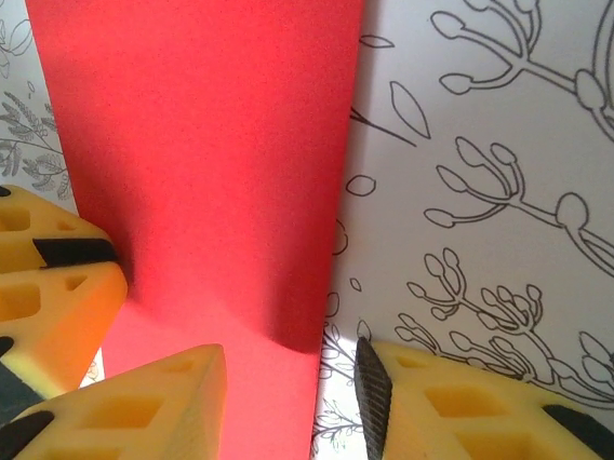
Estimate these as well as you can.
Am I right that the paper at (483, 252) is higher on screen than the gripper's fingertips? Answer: Yes.
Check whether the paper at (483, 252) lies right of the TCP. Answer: Yes.
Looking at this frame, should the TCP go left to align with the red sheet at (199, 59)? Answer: Yes.
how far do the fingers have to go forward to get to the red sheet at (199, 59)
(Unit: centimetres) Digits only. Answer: 3.0
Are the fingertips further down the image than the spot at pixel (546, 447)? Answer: No.
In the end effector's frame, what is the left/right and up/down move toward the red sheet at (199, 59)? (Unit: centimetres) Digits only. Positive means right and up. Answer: [-2.2, 6.0]
